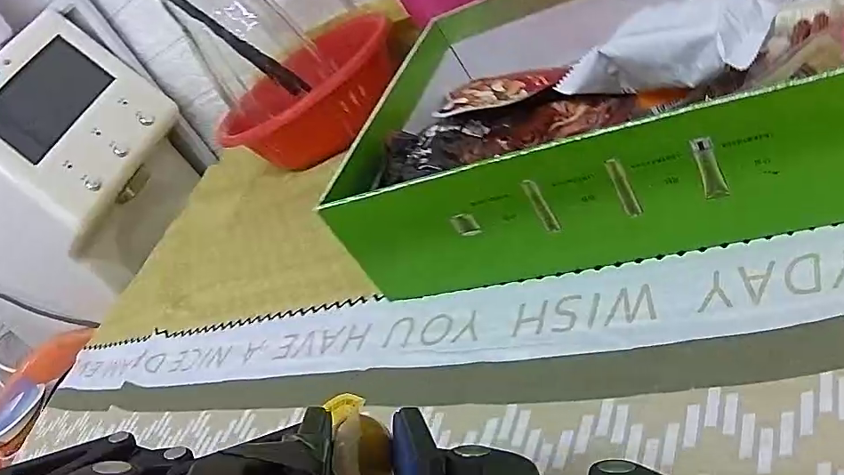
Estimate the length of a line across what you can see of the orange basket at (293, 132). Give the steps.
Actual span ≈ 14.1 cm
Edges: (256, 153), (387, 45)
Span in the image = √((387 − 256)² + (153 − 45)²) = 170 px
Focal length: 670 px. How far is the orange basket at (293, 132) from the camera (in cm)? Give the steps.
Depth = focal length × actual span ÷ span in the image = 670 × 14.1 ÷ 170 = 55.6 cm
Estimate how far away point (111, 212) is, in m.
0.724
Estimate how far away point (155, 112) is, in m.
0.745
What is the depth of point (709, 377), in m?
0.206
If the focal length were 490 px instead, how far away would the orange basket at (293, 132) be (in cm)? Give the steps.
Depth = focal length × actual span ÷ span in the image = 490 × 14.1 ÷ 170 = 40.6 cm
